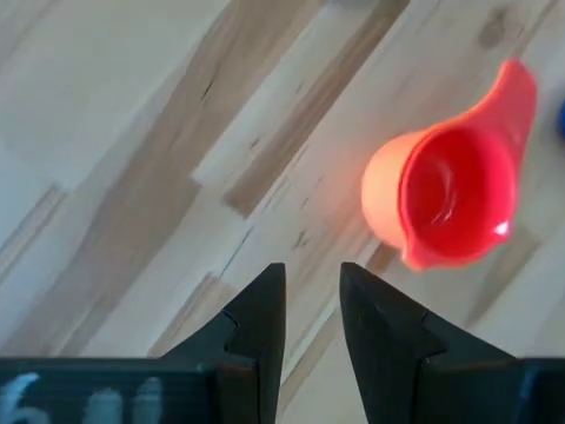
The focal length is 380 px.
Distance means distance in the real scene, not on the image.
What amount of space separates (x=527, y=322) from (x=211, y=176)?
289 mm

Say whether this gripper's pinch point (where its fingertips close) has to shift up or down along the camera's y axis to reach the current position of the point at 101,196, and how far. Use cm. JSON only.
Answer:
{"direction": "up", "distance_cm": 2.9}

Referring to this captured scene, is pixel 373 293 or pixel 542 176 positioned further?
pixel 542 176

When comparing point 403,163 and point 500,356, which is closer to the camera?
point 500,356

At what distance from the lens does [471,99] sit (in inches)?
11.12

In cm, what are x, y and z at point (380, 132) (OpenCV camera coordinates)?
(6.8, -5.5, 26.3)

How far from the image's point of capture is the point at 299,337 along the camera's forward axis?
25.9 centimetres

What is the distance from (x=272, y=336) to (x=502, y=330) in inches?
12.34

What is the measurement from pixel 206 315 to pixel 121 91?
5.58 inches

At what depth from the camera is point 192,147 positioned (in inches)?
8.98

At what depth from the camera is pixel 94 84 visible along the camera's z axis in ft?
0.689

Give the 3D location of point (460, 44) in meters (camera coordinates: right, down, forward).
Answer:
(0.129, -0.122, 0.276)

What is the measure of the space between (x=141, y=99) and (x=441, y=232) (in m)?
0.202

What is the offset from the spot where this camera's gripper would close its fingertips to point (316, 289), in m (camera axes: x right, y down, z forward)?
(0.013, 0.032, 0.150)

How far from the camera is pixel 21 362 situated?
0.115 ft

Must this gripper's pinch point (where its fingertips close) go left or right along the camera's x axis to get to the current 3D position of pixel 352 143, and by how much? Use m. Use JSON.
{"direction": "right", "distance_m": 0.037}

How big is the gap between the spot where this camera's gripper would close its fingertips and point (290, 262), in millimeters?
144

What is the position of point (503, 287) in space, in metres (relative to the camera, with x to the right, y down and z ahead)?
(0.180, 0.062, 0.308)

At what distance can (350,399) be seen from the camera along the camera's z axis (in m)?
0.275

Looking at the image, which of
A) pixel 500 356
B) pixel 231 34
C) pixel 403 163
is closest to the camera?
pixel 500 356

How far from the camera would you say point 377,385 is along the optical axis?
7.7 centimetres

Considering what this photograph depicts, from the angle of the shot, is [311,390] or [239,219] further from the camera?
[311,390]

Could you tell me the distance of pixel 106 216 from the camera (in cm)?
21.8

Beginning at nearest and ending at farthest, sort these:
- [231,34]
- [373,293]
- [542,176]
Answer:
[373,293] < [231,34] < [542,176]

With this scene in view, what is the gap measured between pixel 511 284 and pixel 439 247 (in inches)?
5.15

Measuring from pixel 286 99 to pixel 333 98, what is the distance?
3.3 centimetres

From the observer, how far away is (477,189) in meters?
0.246
